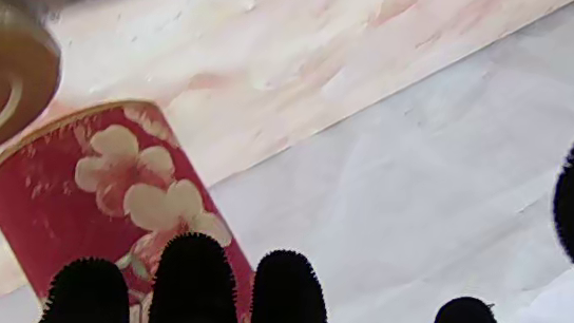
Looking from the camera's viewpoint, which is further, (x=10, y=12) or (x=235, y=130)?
(x=235, y=130)

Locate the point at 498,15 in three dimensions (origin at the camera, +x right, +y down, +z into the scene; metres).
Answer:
(0.192, -0.130, 0.550)

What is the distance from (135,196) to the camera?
257mm

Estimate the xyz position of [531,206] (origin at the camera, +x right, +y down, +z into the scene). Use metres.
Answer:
(0.270, 0.051, 0.641)

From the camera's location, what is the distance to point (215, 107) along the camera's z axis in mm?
349

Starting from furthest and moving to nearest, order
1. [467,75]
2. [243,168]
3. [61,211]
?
[467,75]
[243,168]
[61,211]

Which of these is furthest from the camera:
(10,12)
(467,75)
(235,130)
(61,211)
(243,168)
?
(467,75)

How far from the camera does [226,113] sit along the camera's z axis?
370mm

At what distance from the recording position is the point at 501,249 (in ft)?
1.992

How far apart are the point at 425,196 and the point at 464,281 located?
0.097 meters

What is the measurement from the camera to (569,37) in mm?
758

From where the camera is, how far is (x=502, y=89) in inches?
27.26

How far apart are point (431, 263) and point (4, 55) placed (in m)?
0.495

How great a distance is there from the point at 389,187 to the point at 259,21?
1.176ft

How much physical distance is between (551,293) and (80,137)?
51.0 centimetres

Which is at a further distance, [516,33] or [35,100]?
[516,33]

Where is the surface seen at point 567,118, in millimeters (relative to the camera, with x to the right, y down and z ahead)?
(331, -48, 702)

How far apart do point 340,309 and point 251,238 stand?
0.109 metres

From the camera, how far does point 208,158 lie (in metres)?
0.431

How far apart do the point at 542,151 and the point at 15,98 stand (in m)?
0.616

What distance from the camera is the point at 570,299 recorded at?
0.586 meters

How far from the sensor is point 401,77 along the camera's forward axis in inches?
21.73
